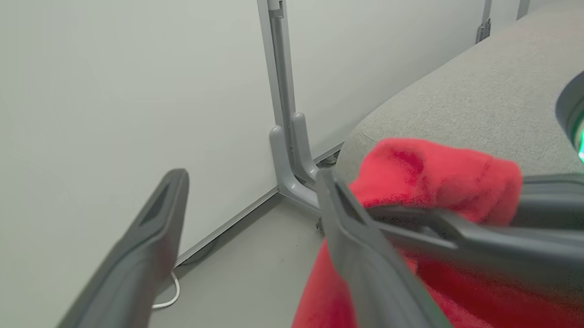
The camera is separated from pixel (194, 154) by 0.638 m.
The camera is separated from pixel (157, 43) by 0.514 m.
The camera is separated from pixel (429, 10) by 1.080 m.
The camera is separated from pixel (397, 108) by 0.547 m.
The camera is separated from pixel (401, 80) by 1.111 m.
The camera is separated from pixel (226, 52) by 0.613 m.
